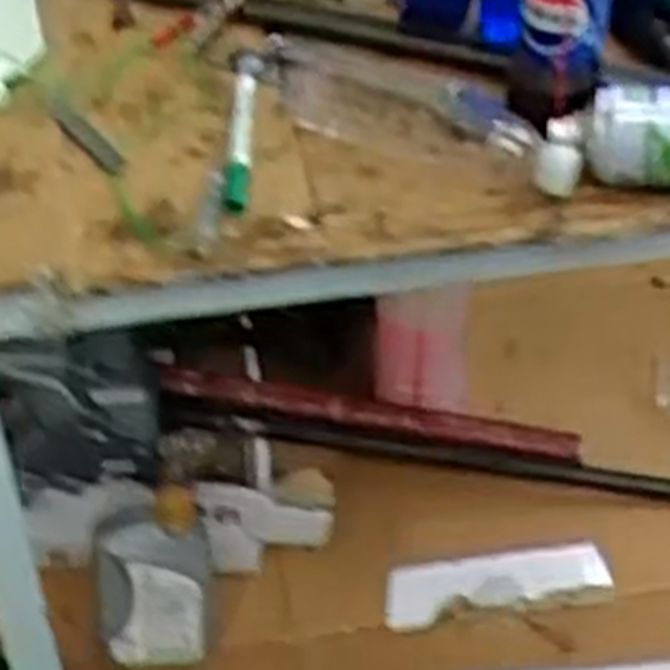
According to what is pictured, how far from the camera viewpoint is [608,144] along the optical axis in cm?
88.7

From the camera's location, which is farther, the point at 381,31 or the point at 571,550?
the point at 571,550

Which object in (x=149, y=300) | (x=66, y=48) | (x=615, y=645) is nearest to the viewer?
(x=149, y=300)

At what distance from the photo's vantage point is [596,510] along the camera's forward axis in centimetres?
151.9

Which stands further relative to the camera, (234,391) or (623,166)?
(234,391)

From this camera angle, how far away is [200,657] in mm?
1389

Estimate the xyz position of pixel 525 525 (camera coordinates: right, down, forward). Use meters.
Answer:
(0.209, 0.210, 1.506)

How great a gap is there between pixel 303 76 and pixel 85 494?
22.16 inches

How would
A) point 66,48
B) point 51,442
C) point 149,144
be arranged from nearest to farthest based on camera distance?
point 149,144 → point 66,48 → point 51,442

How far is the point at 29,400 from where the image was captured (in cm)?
127.2

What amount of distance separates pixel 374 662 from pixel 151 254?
2.285ft

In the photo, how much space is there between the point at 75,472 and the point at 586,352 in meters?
0.74

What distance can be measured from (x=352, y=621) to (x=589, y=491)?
11.97 inches

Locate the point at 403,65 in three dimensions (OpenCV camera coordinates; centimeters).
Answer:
(5.0, -19.9, 98.9)

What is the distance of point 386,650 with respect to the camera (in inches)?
55.62

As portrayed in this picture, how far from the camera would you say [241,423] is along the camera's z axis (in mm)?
1496

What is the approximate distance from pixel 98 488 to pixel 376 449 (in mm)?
336

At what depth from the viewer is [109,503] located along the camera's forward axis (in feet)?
4.49

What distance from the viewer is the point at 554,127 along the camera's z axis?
89.5 cm

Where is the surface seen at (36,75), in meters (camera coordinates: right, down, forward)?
(-0.220, -0.192, 0.972)

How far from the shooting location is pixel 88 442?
1303mm

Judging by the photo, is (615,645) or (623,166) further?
(615,645)

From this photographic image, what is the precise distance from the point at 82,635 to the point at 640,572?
60.6cm
